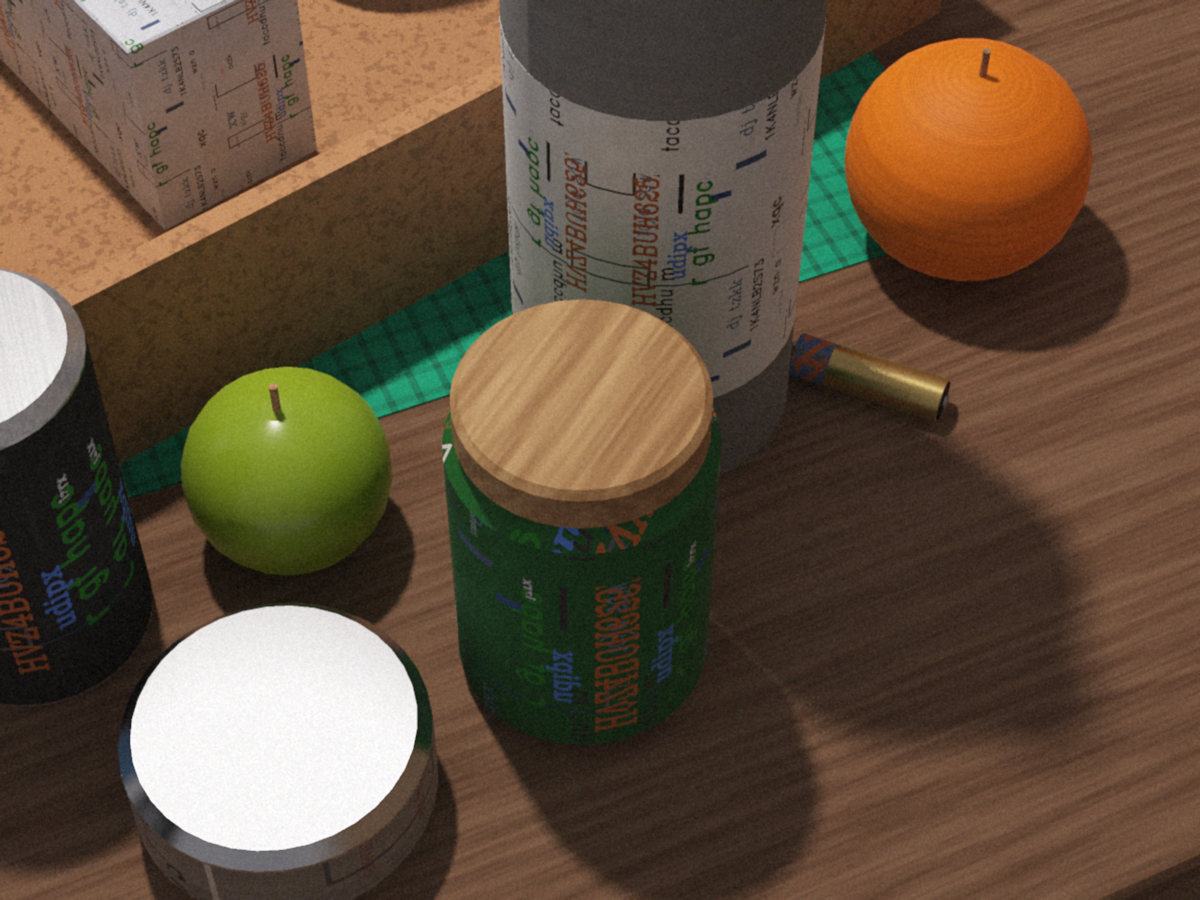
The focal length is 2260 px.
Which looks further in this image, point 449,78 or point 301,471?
point 449,78

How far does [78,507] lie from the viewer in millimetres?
599

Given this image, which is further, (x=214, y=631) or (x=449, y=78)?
(x=449, y=78)

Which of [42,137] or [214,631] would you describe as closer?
[214,631]

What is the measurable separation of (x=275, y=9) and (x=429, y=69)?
0.095 meters

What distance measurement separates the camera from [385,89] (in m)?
0.812

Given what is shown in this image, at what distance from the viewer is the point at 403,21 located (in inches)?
32.89

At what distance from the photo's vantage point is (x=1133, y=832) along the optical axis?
62.8 centimetres

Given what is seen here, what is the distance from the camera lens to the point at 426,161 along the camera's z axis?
2.325 feet

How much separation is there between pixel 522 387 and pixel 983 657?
17.8 cm

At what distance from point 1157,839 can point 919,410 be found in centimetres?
15.8

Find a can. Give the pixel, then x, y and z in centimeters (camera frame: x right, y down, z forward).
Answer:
(280, 756), at (-8.5, 8.2, 60.3)

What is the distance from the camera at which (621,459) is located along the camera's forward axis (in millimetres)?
561

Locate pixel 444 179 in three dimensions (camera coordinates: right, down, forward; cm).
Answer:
(-5.0, -8.6, 72.0)

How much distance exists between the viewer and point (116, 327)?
66.7 centimetres

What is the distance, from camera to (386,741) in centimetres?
60.6

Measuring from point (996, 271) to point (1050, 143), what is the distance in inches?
1.81

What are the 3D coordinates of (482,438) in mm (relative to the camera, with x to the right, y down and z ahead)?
(-29, -3, 565)
